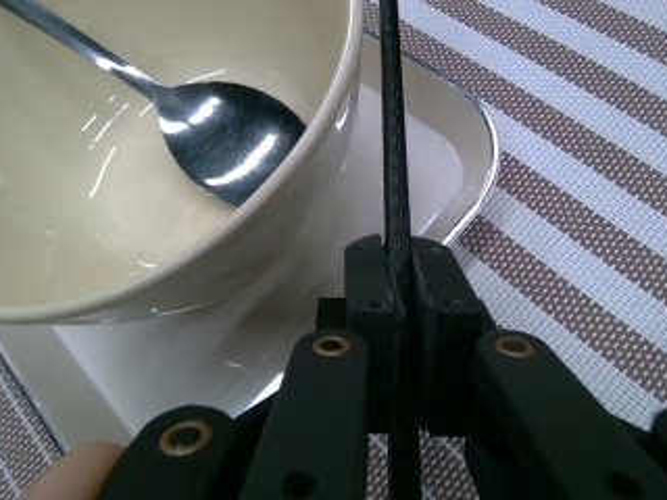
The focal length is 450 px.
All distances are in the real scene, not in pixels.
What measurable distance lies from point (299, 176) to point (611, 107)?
0.12m

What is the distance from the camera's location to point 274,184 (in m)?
0.08

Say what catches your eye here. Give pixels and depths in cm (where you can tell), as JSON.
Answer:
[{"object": "steel spoon", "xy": [209, 132], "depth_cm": 13.4}, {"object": "thin black stick", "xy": [394, 136]}]

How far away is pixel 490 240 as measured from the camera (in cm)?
13.6

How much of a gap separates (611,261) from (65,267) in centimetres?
15.5

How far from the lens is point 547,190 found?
138mm

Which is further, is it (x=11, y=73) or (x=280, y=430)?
(x=11, y=73)

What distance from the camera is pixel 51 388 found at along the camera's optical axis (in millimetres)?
152

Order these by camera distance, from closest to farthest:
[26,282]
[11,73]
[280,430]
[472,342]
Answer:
1. [280,430]
2. [472,342]
3. [26,282]
4. [11,73]

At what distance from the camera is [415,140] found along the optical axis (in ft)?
0.49

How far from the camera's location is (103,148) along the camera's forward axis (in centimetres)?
15.9

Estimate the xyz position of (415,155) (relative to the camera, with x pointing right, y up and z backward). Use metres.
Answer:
(0.027, 0.032, -0.149)

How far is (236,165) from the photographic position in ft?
0.43

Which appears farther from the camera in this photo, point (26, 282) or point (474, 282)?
point (474, 282)

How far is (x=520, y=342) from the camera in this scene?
72mm

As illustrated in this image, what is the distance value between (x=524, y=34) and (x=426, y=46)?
0.04 metres

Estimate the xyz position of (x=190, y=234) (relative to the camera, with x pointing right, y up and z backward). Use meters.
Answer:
(-0.046, 0.005, -0.146)

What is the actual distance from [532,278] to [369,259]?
62mm
